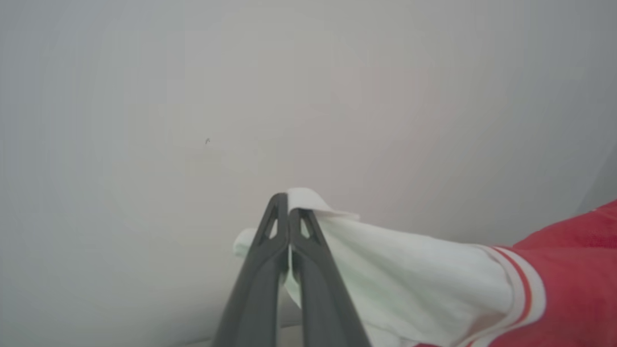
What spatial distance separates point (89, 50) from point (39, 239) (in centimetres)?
29.5

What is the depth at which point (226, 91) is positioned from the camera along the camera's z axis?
33.9 centimetres

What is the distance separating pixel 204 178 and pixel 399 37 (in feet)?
1.09

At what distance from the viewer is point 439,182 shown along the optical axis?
1.555 ft

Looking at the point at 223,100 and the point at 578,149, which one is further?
the point at 578,149

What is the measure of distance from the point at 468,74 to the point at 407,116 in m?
0.11

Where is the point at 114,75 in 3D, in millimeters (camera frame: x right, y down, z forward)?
(-227, -114, 304)

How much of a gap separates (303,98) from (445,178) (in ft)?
0.91

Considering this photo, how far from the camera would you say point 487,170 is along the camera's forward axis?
48.0 centimetres

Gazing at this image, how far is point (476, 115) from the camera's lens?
1.426 ft

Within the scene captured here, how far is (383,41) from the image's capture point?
0.37 metres

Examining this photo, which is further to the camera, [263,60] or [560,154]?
[560,154]

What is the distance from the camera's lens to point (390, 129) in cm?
42.0

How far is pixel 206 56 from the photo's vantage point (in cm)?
31.8

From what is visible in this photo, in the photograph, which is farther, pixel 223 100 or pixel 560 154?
pixel 560 154

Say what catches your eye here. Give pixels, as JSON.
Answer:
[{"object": "white sleeve", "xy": [413, 281]}]

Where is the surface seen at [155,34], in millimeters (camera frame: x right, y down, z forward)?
(-174, -158, 294)

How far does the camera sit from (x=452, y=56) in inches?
15.79
